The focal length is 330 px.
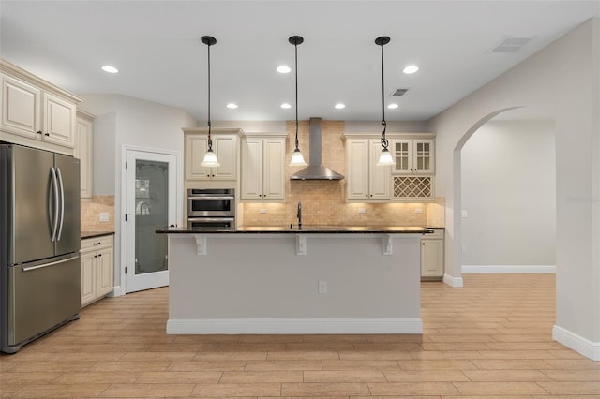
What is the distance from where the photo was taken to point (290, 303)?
3.38 metres

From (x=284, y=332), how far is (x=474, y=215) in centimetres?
473

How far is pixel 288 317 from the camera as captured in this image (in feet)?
11.0

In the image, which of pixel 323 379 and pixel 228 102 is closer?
pixel 323 379

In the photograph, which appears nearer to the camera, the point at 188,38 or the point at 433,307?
the point at 188,38

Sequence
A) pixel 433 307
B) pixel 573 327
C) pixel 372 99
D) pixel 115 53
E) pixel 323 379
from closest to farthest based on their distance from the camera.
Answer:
pixel 323 379, pixel 573 327, pixel 115 53, pixel 433 307, pixel 372 99

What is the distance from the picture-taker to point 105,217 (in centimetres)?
477

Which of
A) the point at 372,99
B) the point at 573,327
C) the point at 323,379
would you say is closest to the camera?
the point at 323,379

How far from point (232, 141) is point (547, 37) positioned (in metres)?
4.35

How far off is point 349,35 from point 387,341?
2.98 meters

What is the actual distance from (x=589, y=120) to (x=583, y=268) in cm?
130

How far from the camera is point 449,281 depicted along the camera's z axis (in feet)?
17.8

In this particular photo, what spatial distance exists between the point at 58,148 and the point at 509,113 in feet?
22.2

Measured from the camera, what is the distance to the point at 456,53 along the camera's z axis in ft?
11.6

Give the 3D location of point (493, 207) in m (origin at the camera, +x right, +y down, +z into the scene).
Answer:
(3.75, 0.15, 6.30)

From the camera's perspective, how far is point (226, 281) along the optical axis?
11.0ft

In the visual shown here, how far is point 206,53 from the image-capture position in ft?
11.6

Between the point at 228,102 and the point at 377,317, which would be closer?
the point at 377,317

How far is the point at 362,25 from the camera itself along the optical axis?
2979mm

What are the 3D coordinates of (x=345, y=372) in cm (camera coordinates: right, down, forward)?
(36, 137, 258)

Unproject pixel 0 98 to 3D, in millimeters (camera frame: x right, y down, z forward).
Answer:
(-2685, -904, 2918)

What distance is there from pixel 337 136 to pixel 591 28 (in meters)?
3.90

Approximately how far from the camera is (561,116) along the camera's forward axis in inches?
124
